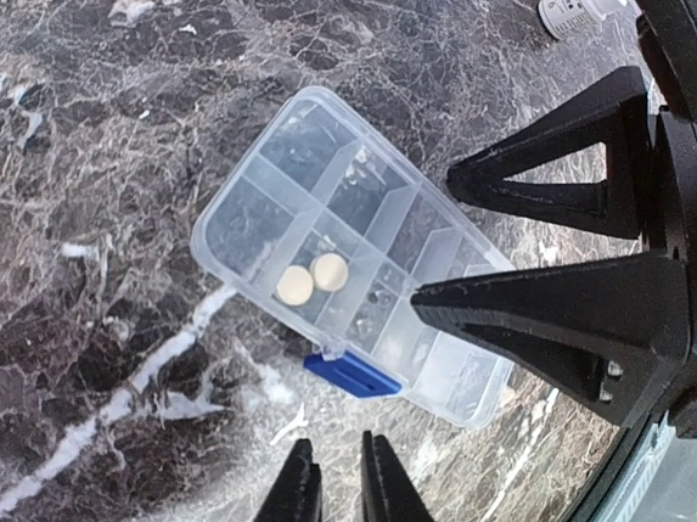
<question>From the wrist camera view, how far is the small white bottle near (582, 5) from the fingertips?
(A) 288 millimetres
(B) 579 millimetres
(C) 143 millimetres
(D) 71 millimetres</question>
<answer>A</answer>
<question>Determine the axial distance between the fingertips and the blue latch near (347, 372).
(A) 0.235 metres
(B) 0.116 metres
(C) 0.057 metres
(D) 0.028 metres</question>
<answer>D</answer>
